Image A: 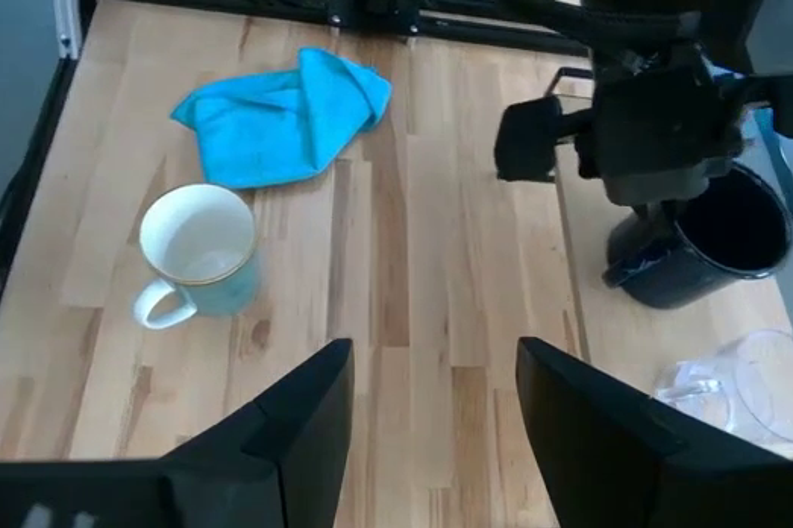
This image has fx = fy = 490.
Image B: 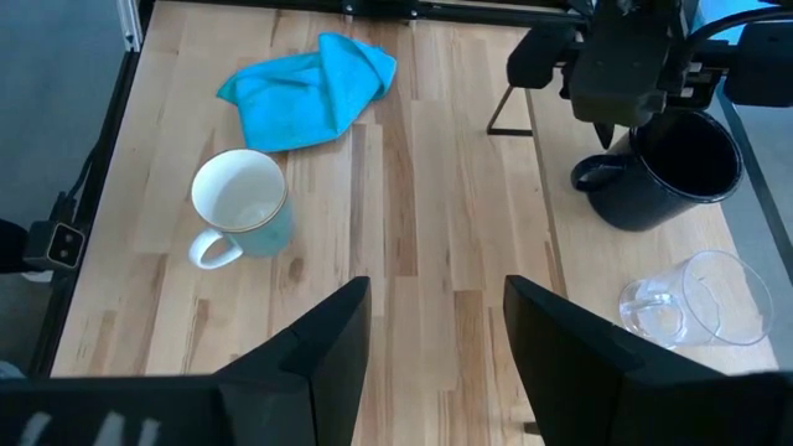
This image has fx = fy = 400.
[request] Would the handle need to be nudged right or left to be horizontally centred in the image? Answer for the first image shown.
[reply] right
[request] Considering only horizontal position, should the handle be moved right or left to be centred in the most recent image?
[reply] left
